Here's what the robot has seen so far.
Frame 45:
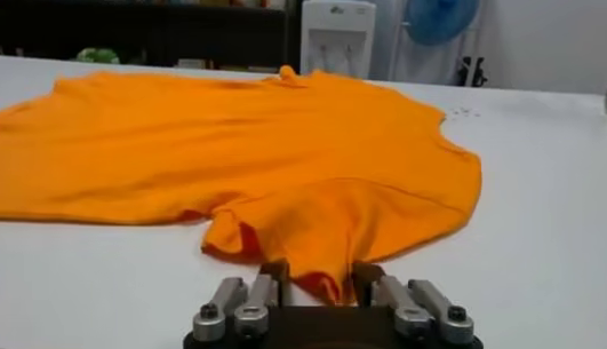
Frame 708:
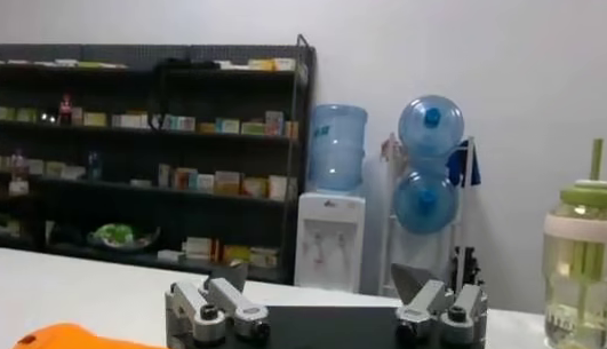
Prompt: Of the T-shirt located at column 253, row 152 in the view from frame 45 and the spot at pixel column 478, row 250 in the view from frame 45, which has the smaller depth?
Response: Looking at the T-shirt located at column 253, row 152 in the view from frame 45 and the spot at pixel column 478, row 250 in the view from frame 45, the camera sits closer to the spot at pixel column 478, row 250 in the view from frame 45.

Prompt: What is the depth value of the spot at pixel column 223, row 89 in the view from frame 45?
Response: The camera sees the spot at pixel column 223, row 89 in the view from frame 45 at a depth of 20 inches.

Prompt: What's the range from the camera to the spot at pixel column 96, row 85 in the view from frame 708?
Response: The camera is separated from the spot at pixel column 96, row 85 in the view from frame 708 by 91 inches.

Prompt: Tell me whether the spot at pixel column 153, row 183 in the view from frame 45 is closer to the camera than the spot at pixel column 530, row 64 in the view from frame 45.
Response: Yes

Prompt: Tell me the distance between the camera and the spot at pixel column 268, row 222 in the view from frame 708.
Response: The distance between the lens and the spot at pixel column 268, row 222 in the view from frame 708 is 82 inches.

